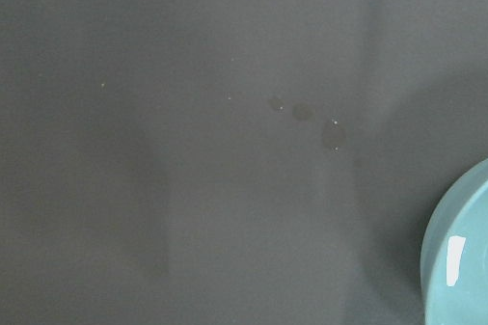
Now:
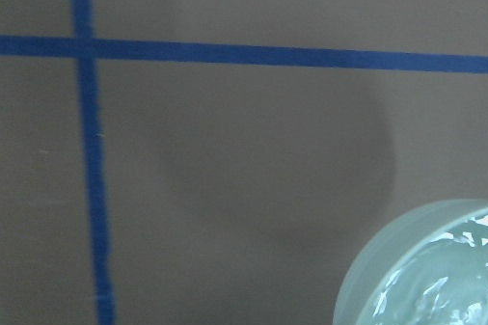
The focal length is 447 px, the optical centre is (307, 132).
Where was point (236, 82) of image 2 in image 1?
out of view
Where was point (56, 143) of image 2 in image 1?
out of view
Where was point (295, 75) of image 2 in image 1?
out of view
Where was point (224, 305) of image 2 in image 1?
out of view
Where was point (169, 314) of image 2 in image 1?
out of view
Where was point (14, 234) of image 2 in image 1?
out of view
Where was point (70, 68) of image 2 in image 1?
out of view
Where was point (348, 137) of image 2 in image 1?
out of view
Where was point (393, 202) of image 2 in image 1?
out of view
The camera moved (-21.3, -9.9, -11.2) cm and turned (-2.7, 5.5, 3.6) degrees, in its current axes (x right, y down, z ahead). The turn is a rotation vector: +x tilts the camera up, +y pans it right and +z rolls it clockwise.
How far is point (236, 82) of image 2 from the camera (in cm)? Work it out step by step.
Same point in image 1: out of view, so can't triangulate
Depth by eye: about 24.7 cm
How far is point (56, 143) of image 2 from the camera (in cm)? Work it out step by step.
Same point in image 1: out of view, so can't triangulate
Depth by eye: about 24.0 cm
